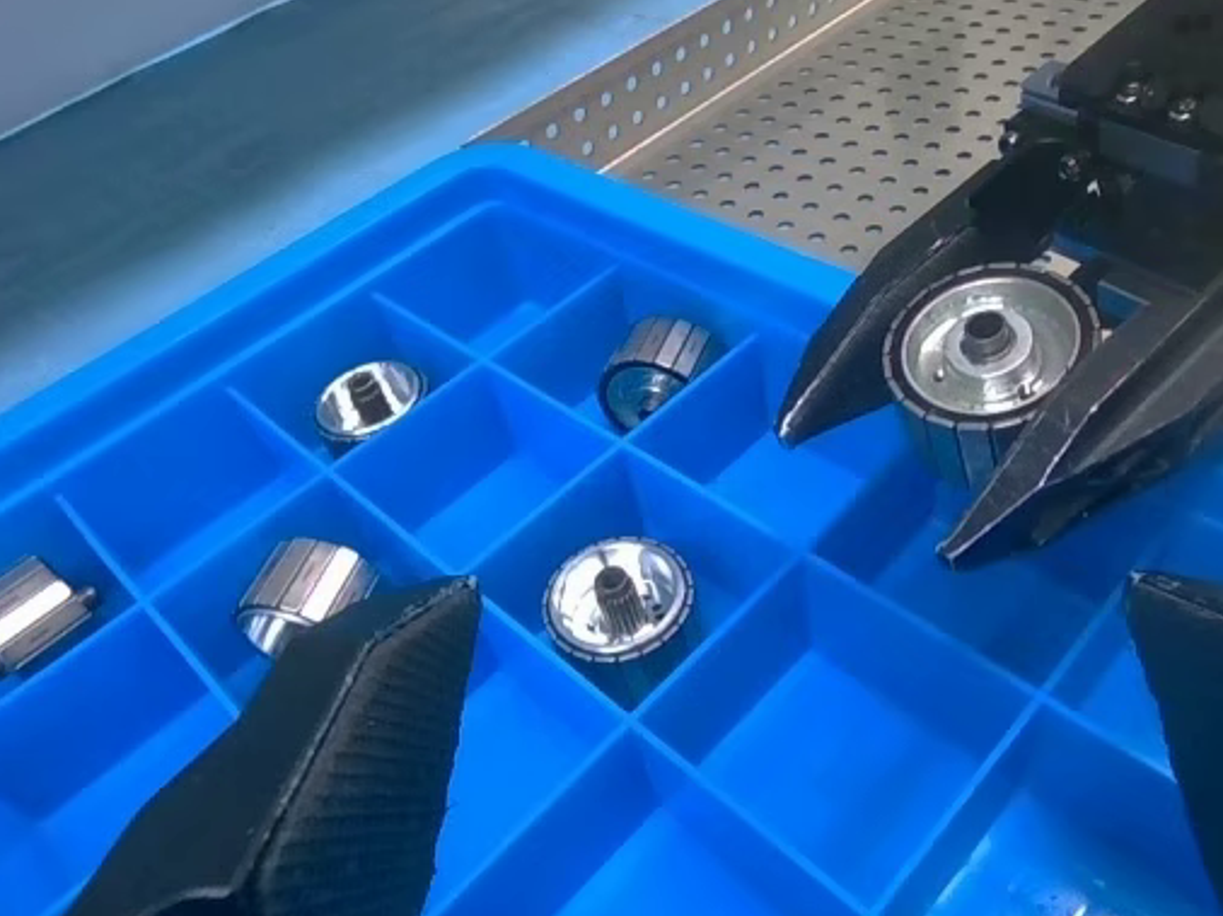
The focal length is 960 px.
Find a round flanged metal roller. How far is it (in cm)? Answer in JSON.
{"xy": [999, 334], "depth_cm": 15.7}
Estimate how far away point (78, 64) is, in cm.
50.4
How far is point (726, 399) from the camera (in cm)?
25.1
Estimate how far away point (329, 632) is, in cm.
8.1
